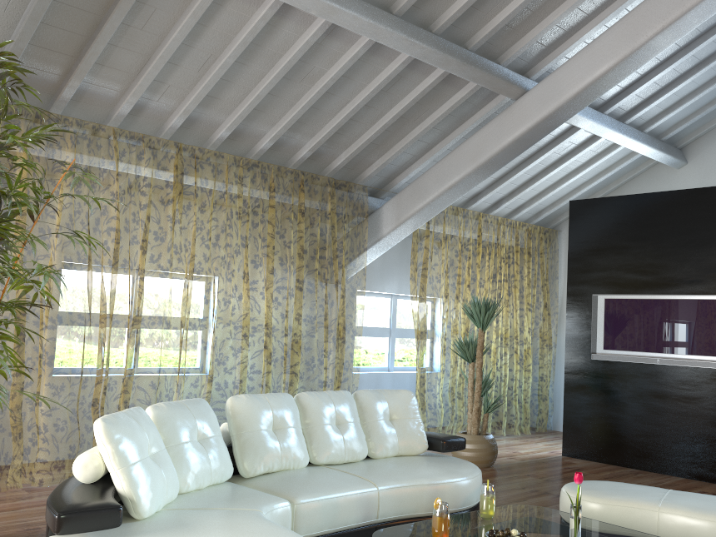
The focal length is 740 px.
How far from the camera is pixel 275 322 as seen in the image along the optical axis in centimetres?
1145

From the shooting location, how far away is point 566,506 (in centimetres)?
409

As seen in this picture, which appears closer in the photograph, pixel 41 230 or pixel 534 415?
pixel 41 230

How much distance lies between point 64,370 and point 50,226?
207 cm

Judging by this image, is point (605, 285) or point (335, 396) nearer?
point (335, 396)

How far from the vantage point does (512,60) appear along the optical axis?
20.1ft

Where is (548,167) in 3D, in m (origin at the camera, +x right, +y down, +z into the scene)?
(2.11, -1.12, 8.18)

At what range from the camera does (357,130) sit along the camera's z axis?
6.55 m

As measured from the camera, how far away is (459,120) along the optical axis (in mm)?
6840

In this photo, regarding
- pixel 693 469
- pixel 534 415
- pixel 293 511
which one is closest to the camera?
pixel 293 511

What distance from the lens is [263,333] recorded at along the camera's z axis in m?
11.2

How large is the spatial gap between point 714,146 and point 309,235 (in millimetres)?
5687

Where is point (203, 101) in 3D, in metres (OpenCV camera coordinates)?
(-1.18, -1.28, 5.66)

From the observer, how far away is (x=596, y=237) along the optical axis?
736 centimetres

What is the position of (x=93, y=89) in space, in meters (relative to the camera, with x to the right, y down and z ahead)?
(-1.87, -1.26, 5.24)

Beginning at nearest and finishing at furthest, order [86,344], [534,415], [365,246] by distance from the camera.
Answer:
[86,344]
[365,246]
[534,415]

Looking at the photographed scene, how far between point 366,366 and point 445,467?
13.8 ft

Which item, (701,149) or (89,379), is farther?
(89,379)

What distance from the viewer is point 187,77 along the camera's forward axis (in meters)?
5.38

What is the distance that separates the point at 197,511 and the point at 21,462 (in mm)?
11042

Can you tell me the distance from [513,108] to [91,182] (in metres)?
6.80

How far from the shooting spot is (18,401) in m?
13.9

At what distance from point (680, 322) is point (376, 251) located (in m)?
2.95
